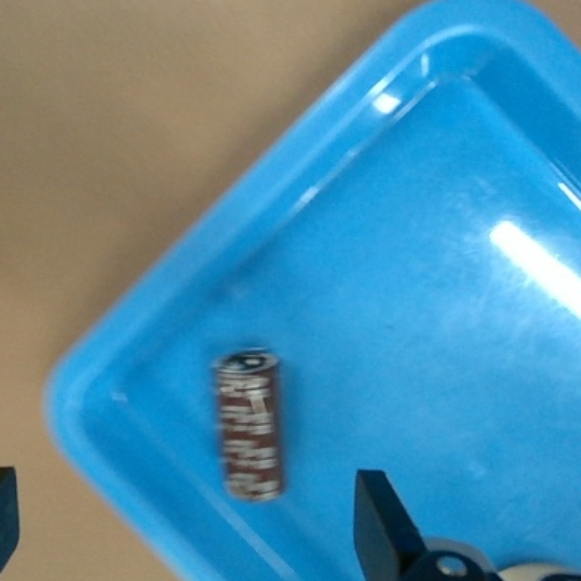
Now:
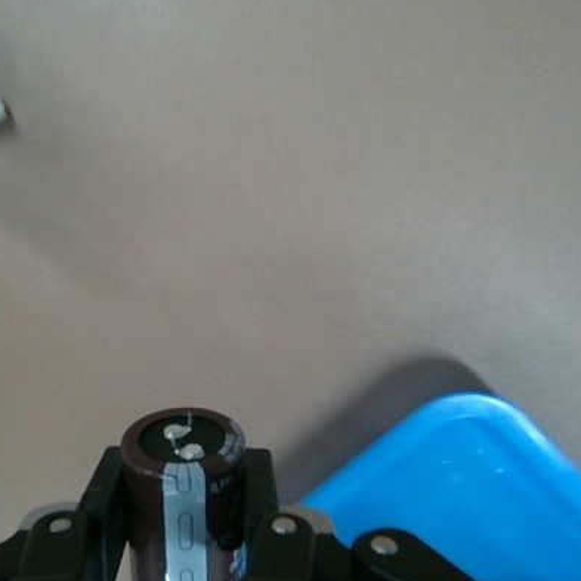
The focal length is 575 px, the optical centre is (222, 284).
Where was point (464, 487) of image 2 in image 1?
[478, 196]
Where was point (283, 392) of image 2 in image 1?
[226, 63]
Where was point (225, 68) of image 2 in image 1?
out of view
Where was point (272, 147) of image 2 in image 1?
out of view
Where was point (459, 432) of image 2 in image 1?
[467, 109]
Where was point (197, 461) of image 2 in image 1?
moved
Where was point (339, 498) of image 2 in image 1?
[286, 174]
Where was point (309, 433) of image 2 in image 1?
[262, 124]
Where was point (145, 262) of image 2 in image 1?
out of view
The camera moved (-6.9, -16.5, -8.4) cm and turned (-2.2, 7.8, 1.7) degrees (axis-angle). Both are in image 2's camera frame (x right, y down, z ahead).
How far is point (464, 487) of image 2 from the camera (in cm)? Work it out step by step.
Match in image 1: (478, 196)
Lens distortion: small
Without the rotation = (478, 196) rotated by (2.2, -7.8, -1.7) degrees = (388, 172)
Shift in y = 172 - 487 = -315 px
Pixels from centre = 172 - 284 = -112 px
Depth = (focal length * move down - pixels from centre * move ahead) / shift = (575 * (-16.5) - (-112) * (-8.4)) / (-315) = (-9487.5 - 940.8) / (-315) = -10428.3 / (-315) = 33.1 cm
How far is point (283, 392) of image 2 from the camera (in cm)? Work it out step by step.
Match in image 1: (226, 63)
Lens distortion: small
Without the rotation = (226, 63) rotated by (2.2, -7.8, -1.7) degrees = (140, 36)
Shift in y = 36 - 392 = -356 px
Pixels from centre = 36 - 284 = -248 px
Depth = (focal length * move down - pixels from centre * move ahead) / shift = (575 * (-16.5) - (-248) * (-8.4)) / (-356) = (-9487.5 - 2083.2) / (-356) = -11570.7 / (-356) = 32.5 cm
